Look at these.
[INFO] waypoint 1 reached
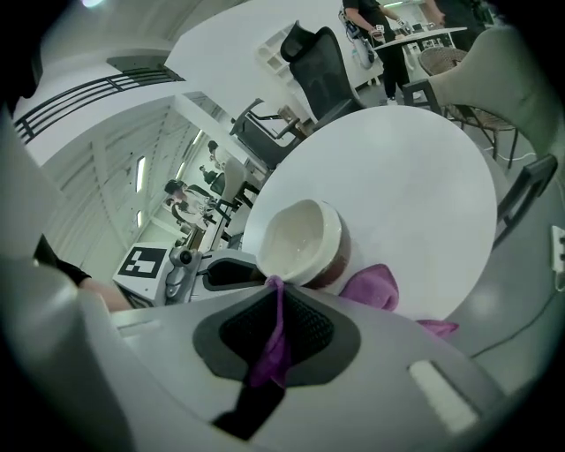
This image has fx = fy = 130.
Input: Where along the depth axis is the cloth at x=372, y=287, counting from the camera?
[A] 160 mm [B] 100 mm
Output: [B]
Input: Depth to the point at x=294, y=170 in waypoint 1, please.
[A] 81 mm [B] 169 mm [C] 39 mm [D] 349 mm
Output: [D]
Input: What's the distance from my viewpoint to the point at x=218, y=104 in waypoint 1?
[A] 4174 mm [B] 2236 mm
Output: [B]
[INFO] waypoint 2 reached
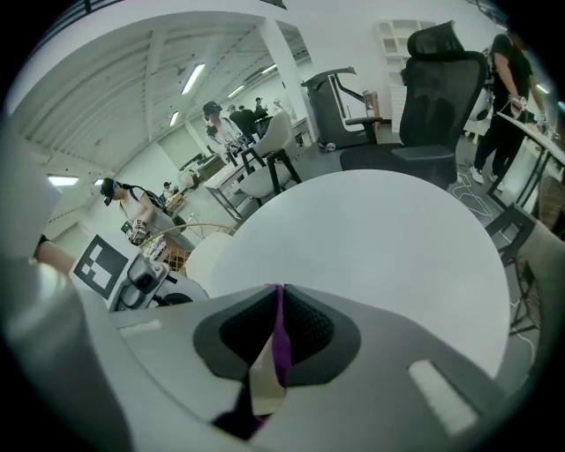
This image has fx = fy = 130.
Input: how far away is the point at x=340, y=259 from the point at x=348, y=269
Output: 17 mm.
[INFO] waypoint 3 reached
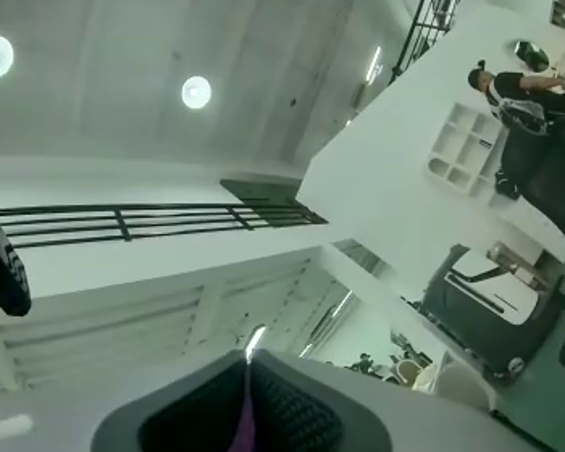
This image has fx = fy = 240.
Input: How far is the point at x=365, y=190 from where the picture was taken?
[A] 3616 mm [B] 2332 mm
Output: [A]
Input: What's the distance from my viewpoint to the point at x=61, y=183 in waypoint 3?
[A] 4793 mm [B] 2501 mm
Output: [B]
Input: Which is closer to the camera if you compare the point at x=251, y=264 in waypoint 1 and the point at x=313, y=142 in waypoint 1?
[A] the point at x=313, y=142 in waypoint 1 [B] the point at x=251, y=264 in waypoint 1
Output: [B]
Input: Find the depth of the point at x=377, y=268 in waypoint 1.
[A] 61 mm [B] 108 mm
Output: [B]
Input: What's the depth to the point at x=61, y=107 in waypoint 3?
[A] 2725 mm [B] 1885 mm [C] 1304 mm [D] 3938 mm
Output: [A]
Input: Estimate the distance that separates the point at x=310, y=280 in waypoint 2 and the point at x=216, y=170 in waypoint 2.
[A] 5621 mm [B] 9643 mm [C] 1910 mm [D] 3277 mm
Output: [D]
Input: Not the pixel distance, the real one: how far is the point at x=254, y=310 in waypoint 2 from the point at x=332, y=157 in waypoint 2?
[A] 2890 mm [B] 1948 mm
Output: [B]
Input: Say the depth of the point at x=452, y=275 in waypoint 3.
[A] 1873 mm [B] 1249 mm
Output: [A]
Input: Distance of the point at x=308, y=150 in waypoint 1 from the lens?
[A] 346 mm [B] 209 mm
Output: [A]
